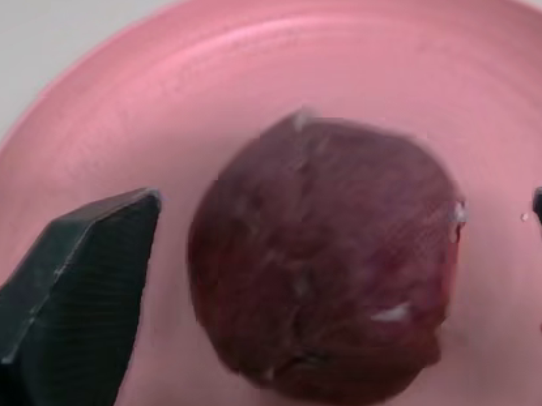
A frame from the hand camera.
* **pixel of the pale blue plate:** not visible
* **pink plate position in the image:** (81,154)
